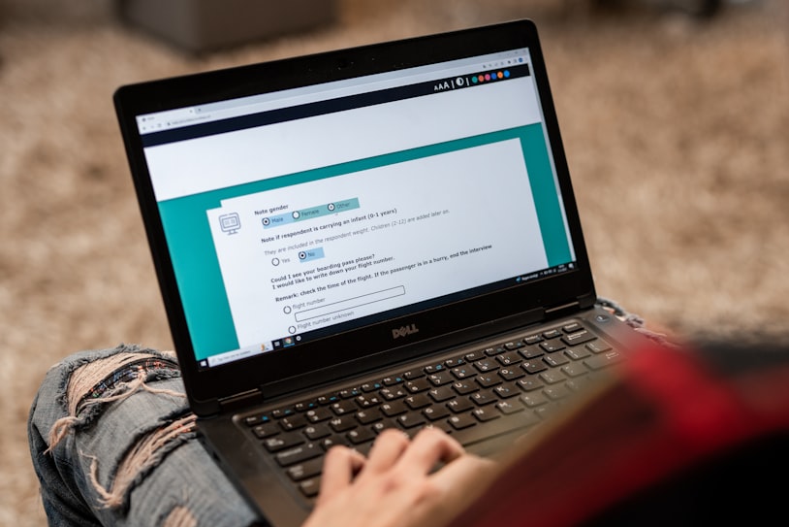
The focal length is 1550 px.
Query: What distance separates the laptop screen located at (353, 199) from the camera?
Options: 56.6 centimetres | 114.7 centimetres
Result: 114.7 centimetres
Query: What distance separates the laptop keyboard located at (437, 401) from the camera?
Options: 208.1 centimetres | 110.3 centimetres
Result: 110.3 centimetres
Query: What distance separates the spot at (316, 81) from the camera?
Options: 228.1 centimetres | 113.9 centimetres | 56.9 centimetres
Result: 113.9 centimetres
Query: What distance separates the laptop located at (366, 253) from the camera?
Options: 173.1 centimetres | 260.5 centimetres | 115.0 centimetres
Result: 115.0 centimetres
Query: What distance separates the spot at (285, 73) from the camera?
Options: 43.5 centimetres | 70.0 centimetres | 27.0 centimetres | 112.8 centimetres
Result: 112.8 centimetres
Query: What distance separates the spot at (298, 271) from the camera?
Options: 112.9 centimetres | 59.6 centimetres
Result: 112.9 centimetres
